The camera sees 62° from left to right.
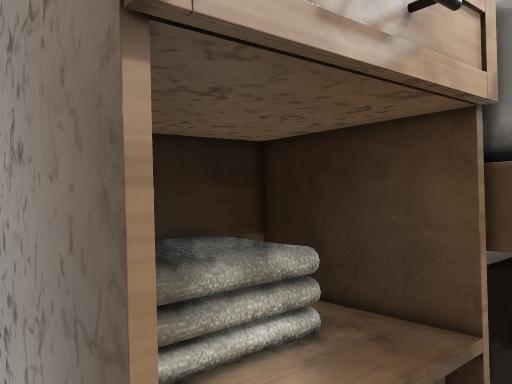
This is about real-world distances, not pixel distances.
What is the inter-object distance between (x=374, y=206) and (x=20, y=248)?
475mm

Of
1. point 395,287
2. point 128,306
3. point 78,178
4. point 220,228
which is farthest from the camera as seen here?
point 220,228

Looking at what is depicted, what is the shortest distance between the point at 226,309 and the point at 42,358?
17.8cm

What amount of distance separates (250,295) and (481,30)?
16.48 inches

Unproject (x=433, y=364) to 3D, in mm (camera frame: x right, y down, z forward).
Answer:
(191, 186, 459)

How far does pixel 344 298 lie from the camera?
69.8 centimetres

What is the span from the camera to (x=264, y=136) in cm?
77.6

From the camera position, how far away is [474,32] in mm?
502

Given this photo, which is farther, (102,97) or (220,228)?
(220,228)

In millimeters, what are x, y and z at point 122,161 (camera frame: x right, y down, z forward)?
(-74, -17, 237)

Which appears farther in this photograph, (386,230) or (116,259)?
(386,230)

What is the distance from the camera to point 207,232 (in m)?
0.762

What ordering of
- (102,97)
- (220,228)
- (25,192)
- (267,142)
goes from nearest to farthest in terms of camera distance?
1. (102,97)
2. (25,192)
3. (220,228)
4. (267,142)

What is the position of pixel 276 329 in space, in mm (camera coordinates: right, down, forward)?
(24, 163, 505)

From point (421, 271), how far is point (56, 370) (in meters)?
0.467

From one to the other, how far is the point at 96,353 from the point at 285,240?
551mm

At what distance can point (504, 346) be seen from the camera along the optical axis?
76.6 centimetres

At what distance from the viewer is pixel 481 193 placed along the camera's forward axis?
540mm

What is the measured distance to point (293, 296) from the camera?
520 millimetres

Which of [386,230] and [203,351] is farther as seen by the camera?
[386,230]

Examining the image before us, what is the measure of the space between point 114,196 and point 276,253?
0.979ft

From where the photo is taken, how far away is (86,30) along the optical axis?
0.907 ft

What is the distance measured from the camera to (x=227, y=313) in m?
0.457
